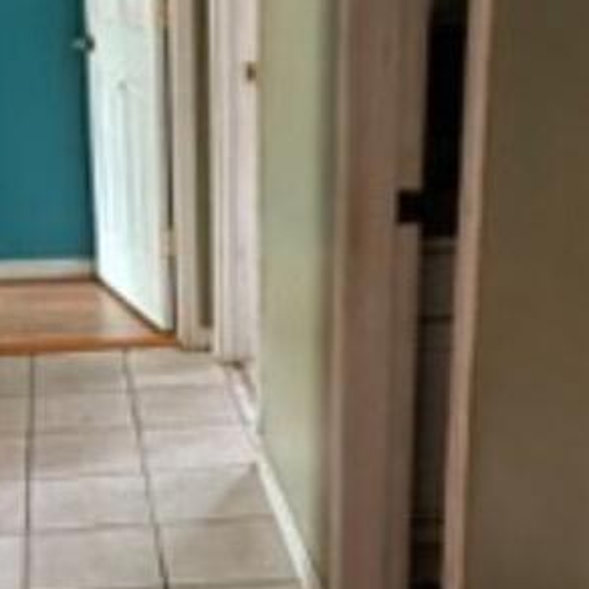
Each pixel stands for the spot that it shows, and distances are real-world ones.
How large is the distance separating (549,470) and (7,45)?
3330 mm

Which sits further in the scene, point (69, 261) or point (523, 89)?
point (69, 261)

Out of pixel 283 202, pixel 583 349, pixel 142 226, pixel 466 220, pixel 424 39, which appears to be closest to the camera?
pixel 583 349

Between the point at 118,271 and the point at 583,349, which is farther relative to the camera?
the point at 118,271

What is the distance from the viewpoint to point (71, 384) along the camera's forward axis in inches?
137

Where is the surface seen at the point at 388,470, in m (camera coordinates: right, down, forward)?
(0.17, 0.32, 2.16)

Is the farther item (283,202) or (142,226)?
(142,226)

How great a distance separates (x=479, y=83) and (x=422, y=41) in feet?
1.91

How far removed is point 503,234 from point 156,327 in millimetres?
2650

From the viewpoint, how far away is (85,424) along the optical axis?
3.23 m

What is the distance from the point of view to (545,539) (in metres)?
1.31

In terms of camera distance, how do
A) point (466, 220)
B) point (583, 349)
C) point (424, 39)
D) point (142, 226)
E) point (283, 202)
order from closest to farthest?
1. point (583, 349)
2. point (466, 220)
3. point (424, 39)
4. point (283, 202)
5. point (142, 226)

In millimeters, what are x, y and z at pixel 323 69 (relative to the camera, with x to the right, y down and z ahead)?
(55, -423, 2110)

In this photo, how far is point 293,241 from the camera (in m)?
2.48

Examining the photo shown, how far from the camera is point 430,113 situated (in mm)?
2130

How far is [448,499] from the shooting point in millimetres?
1575

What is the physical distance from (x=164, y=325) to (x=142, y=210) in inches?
15.7

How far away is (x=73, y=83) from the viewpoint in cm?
421

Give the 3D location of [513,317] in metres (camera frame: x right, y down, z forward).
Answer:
(0.25, 0.02, 1.34)

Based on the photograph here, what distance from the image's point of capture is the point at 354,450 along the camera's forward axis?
84.0 inches

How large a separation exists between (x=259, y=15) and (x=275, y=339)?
78 centimetres

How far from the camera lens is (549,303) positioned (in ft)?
4.08

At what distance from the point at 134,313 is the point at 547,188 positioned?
2.98 meters
